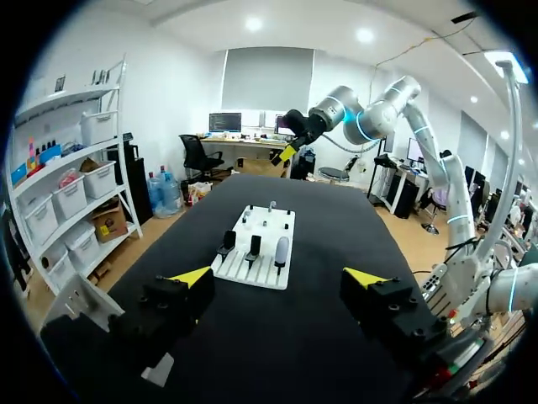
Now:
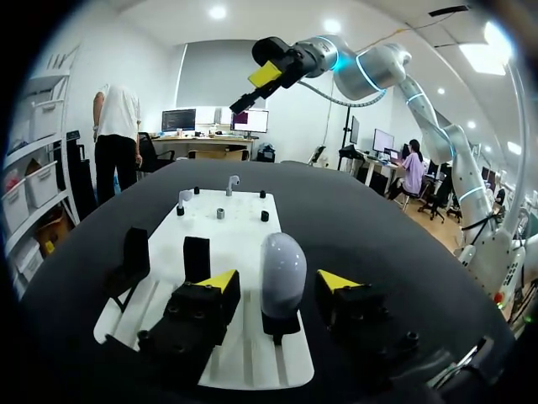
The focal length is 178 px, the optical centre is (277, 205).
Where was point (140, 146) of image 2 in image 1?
[190, 146]
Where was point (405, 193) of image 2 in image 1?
[434, 204]
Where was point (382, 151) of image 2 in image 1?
[416, 160]
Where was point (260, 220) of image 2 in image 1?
[284, 228]
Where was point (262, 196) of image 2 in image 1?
[288, 213]
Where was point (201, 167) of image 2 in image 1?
[251, 184]
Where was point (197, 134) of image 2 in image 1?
[243, 136]
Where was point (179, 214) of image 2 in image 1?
[243, 222]
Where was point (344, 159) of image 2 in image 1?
[379, 166]
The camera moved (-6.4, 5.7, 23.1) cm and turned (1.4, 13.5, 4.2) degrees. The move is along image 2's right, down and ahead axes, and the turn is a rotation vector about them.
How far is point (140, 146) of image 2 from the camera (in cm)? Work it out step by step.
Same point in image 1: (190, 146)
Lens distortion: too large to triangulate
Depth ≈ 156.5 cm
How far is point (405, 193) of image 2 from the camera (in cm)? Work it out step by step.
Same point in image 1: (434, 204)
Lens distortion: too large to triangulate
Depth ≈ 200.9 cm
